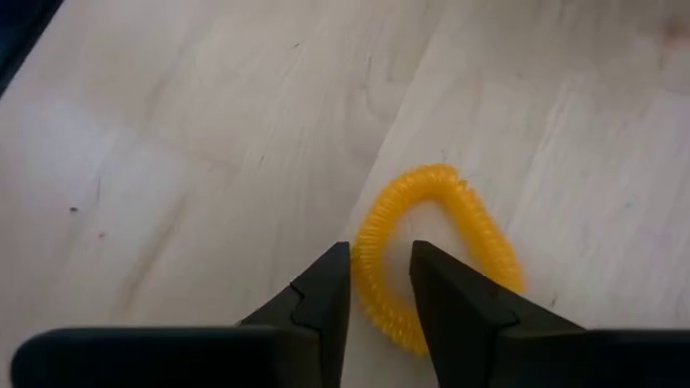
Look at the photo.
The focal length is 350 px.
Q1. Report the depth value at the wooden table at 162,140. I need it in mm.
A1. 121

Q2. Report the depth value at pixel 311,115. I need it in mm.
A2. 112

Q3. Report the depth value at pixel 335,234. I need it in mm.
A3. 103

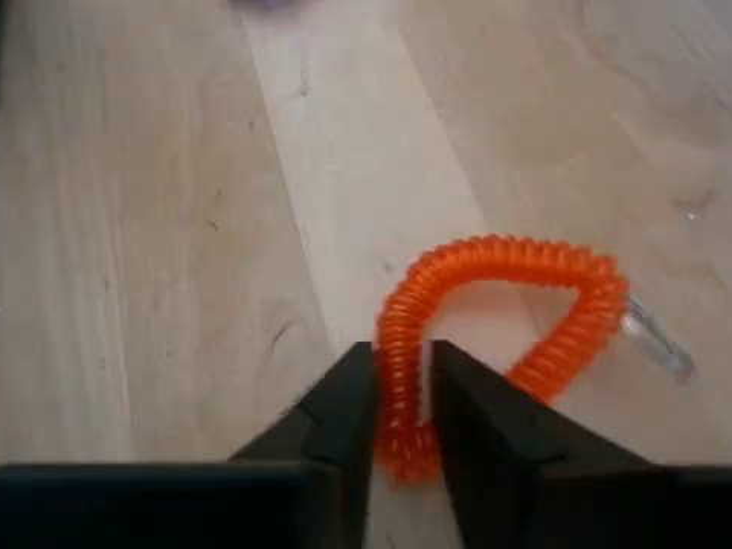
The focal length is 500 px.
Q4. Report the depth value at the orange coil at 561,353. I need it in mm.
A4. 91

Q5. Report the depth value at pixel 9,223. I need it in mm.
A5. 112

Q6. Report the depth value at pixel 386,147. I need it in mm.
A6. 118

